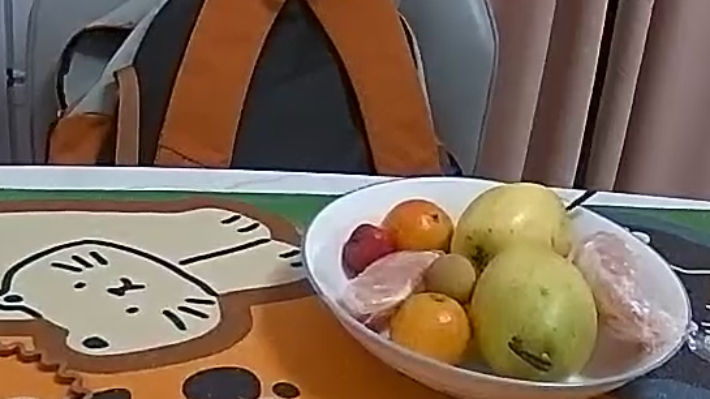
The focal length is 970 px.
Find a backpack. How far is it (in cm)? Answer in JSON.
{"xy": [269, 74], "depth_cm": 87.2}
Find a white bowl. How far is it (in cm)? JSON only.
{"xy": [435, 374], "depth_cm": 42.3}
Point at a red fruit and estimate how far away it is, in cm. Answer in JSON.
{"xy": [370, 239], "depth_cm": 52.3}
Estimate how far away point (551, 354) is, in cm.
42.6
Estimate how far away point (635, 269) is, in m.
0.51
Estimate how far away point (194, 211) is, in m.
0.60
